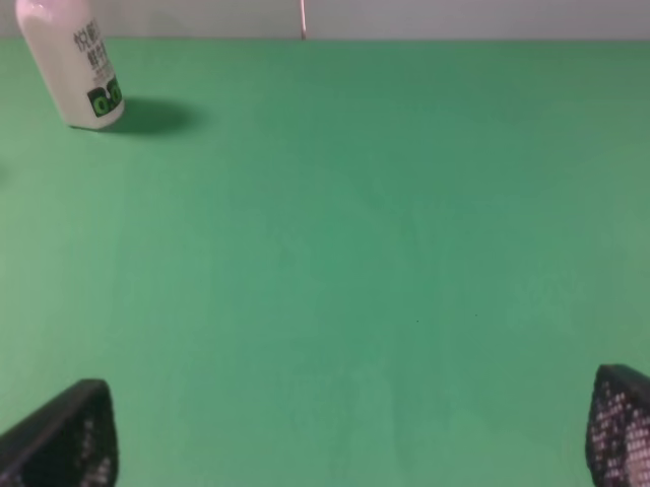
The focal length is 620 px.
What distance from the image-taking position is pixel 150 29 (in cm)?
67.2

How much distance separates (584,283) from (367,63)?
0.319 meters

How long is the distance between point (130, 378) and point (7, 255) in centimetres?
15.5

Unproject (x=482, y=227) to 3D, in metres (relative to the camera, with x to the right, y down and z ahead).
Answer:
(0.120, -0.013, 0.479)

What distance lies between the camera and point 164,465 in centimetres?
36.1

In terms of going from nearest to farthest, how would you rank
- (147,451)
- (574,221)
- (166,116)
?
1. (147,451)
2. (574,221)
3. (166,116)

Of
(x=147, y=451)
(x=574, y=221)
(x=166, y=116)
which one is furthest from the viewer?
(x=166, y=116)

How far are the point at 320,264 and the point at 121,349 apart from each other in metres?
0.149

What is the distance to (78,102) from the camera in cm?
54.6

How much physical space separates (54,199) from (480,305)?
13.67 inches

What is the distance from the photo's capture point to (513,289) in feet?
1.441

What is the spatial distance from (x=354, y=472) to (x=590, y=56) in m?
0.493

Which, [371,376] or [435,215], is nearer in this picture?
[371,376]

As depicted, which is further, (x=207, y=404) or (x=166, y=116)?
(x=166, y=116)

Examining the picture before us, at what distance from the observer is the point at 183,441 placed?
370 millimetres

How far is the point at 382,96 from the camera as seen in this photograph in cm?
59.5

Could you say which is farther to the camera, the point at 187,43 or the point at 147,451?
the point at 187,43

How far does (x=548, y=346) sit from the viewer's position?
40.9 cm

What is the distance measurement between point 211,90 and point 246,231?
195 millimetres

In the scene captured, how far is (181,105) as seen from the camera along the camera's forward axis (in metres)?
0.592

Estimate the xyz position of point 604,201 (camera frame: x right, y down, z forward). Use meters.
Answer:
(0.220, -0.034, 0.496)

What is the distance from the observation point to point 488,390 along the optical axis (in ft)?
1.275

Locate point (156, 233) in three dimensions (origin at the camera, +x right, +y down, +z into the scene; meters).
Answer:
(-0.132, -0.008, 0.481)
